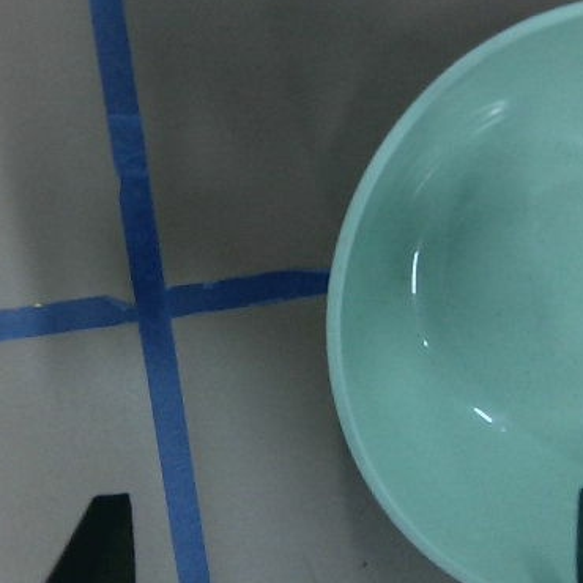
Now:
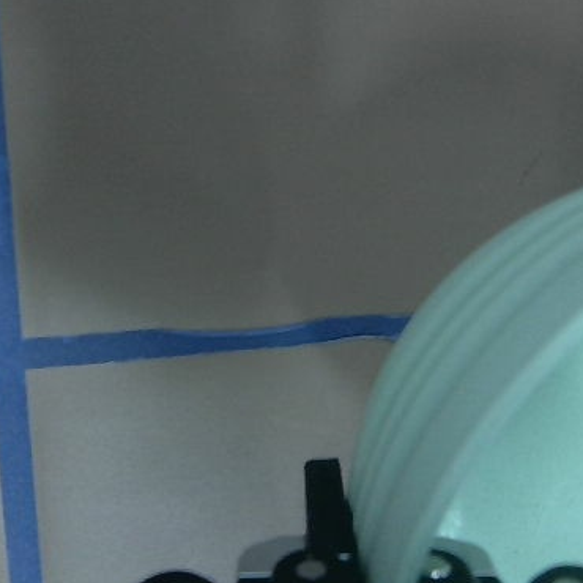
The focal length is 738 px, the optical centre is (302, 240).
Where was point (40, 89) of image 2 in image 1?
[162, 48]
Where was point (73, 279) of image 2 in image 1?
[207, 227]
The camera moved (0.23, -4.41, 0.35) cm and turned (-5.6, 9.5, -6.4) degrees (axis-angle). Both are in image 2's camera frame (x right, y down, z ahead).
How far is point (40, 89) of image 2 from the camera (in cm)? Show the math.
In image 1: (162, 48)
Lens distortion: small
Without the rotation = (162, 48) rotated by (5.6, -9.5, 6.4) degrees = (52, -65)
Shift in y = -65 - 89 = -154 px
Pixels from centre = -65 - 240 = -305 px
Depth = (focal length * move down - pixels from centre * move ahead) / shift = (738 * (-4.41) - (-305) * 0.35) / (-154) = (-3254.58 - (-106.75)) / (-154) = -3147.83 / (-154) = 20.4 cm
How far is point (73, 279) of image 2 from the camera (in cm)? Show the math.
In image 1: (207, 227)
Lens distortion: small
Without the rotation = (207, 227) rotated by (5.6, -9.5, 6.4) degrees = (84, 135)
Shift in y = 135 - 279 = -144 px
Pixels from centre = 135 - 240 = -105 px
Depth = (focal length * move down - pixels from centre * move ahead) / shift = (738 * (-4.41) - (-105) * 0.35) / (-144) = (-3254.58 - (-36.75)) / (-144) = -3217.83 / (-144) = 22.3 cm
